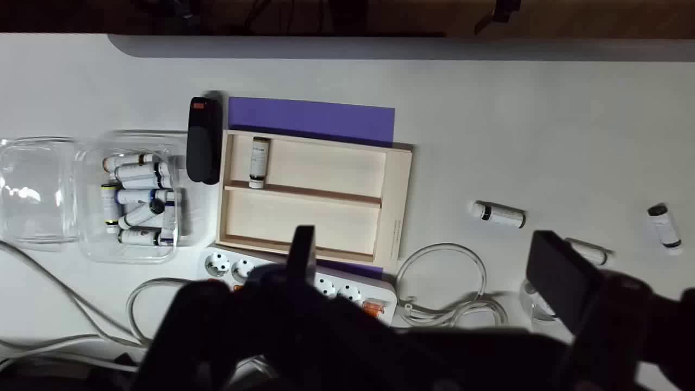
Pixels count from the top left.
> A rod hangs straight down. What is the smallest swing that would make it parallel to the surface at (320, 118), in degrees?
90
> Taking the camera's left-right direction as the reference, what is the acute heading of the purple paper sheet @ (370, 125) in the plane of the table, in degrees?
5
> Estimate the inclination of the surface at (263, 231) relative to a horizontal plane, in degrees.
1
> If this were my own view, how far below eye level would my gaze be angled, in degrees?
81
